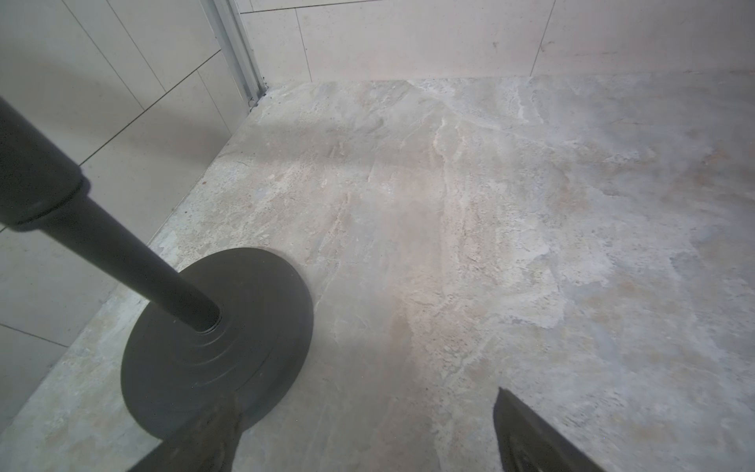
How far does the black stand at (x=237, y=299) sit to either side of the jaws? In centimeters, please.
Left by 8.4 centimeters
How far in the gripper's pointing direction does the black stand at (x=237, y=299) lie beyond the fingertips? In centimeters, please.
About 7.3 centimeters
